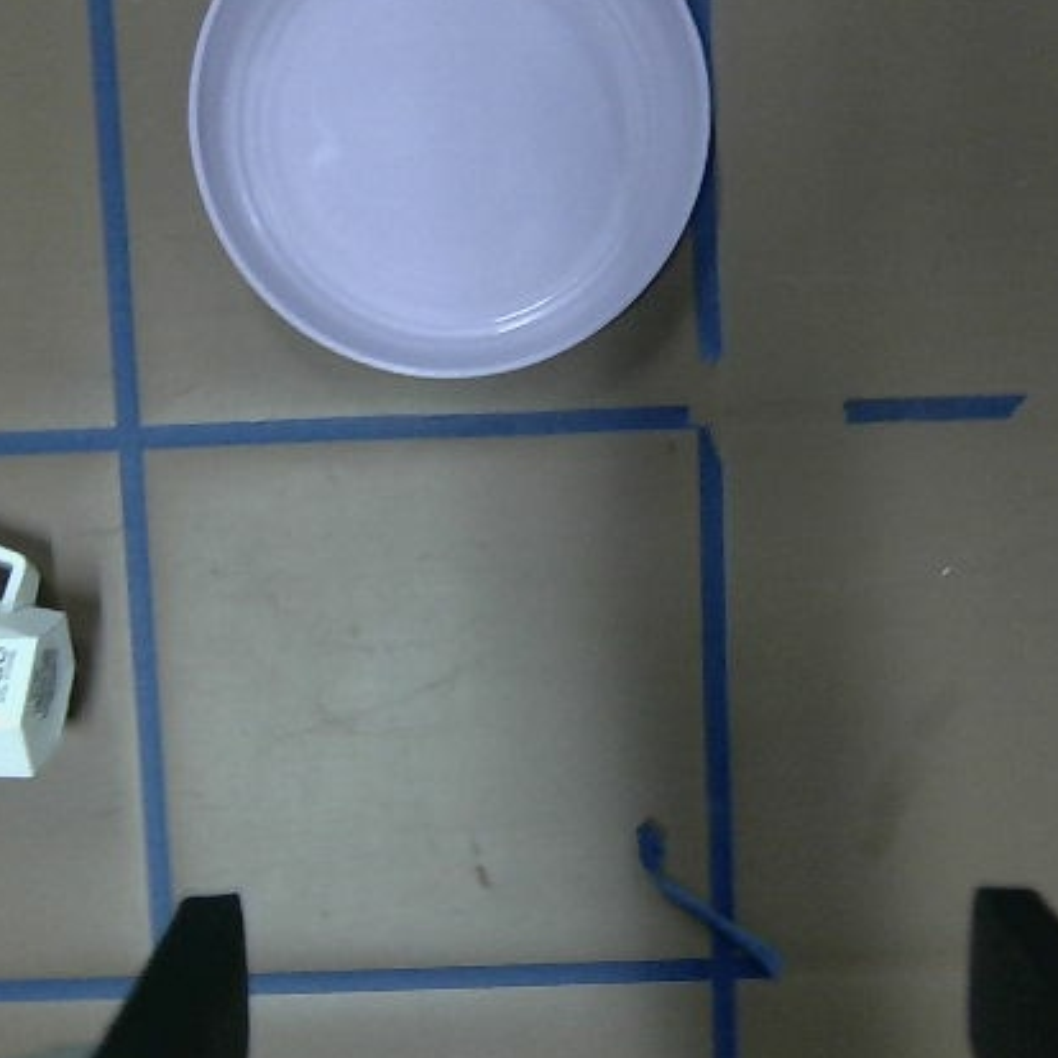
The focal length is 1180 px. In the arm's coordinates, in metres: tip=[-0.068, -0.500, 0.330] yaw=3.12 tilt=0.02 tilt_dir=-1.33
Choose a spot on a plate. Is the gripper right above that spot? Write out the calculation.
Plate: at (451, 98)
Going straight down, the gripper lands at: (558, 548)
Error right in the image ≈ -0.041 m
Error up in the image ≈ 0.183 m
Image right, in the arm's axes = (cos(yaw), sin(yaw)) = (cos(3.12), sin(3.12)) = (-1.000, 0.022)
Image up, in the arm's axes = (-sin(yaw), cos(yaw)) = (-0.022, -1.000)
Move = error right · image right + error up · image up = -0.041 · (-1.000, 0.022) + 0.183 · (-0.022, -1.000) = (0.037, -0.184) m
New position = tip + move = (-0.068, -0.500) + (0.037, -0.184) = (-0.031, -0.684) m
Distance to move = √(0.037² + (-0.184)²) = 0.188 m
Lined up (within 0.02 m)? 0.188 ≥ 0.02, so no
